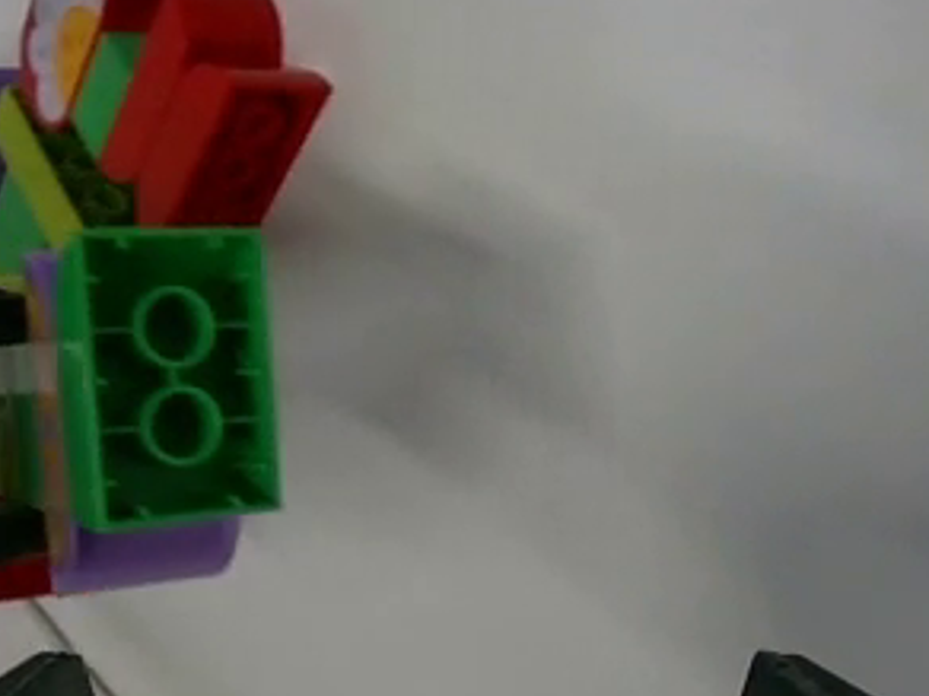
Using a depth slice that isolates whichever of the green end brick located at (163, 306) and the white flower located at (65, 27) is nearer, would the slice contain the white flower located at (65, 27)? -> no
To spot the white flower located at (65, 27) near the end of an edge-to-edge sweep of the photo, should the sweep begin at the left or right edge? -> right
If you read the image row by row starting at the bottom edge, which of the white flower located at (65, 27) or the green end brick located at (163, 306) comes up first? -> the green end brick
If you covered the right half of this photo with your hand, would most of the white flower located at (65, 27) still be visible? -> yes
